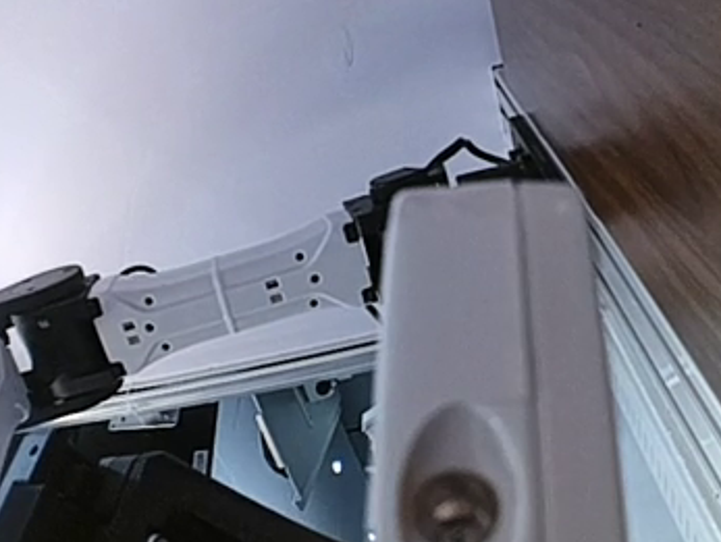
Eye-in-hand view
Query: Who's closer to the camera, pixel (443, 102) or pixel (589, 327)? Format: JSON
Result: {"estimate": "pixel (589, 327)"}
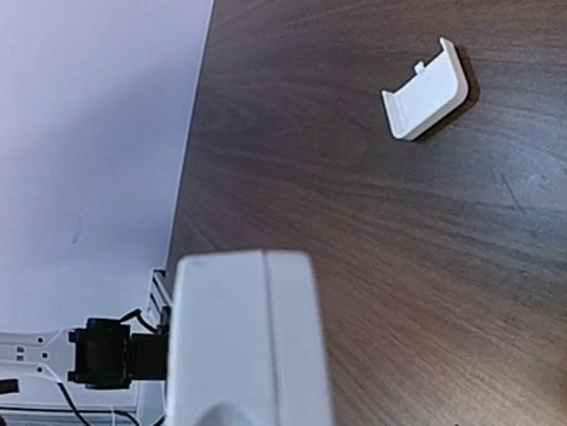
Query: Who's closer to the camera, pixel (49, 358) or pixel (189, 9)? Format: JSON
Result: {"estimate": "pixel (49, 358)"}
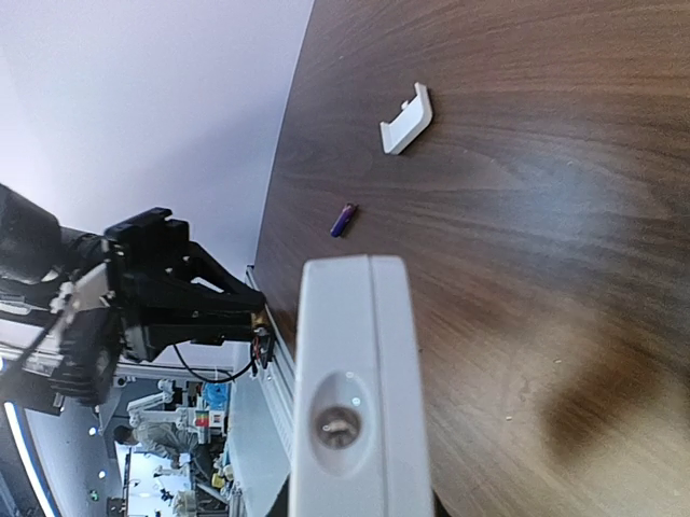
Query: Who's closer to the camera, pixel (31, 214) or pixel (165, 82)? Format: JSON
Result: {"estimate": "pixel (31, 214)"}
